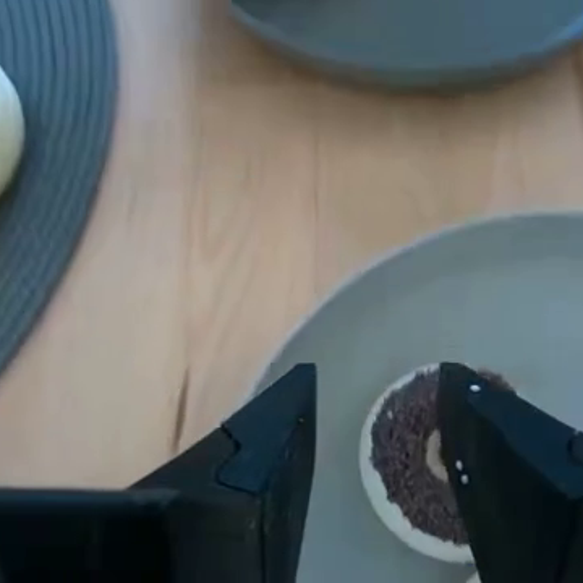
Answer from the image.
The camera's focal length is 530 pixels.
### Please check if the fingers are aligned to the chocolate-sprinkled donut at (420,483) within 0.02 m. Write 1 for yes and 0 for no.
0

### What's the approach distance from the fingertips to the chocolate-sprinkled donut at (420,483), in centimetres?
1.1 cm

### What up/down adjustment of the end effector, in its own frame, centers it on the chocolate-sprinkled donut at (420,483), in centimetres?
down 3.3 cm

